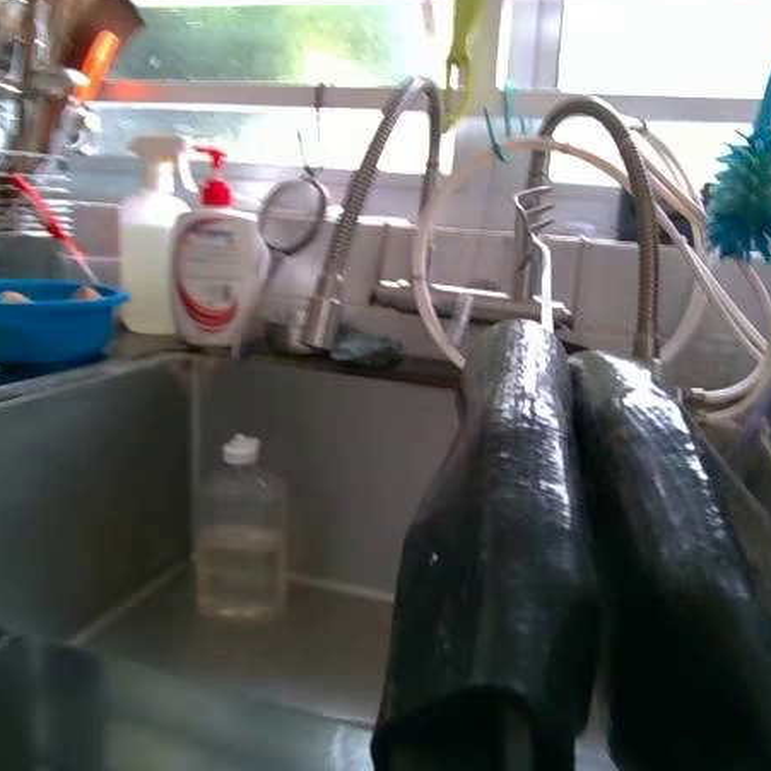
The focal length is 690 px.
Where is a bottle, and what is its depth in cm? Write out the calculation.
Location: (241, 501)
Edges: (241, 435), (241, 619)
Size in the image = 619 - 435 = 184 px
Physical size ~ 17.2 cm
Depth = focal length * physical size / size in the image = 690 * 17.2 / 184 = 64.5 cm
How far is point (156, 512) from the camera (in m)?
0.65
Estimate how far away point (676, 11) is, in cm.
66.2
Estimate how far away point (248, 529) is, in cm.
61.6
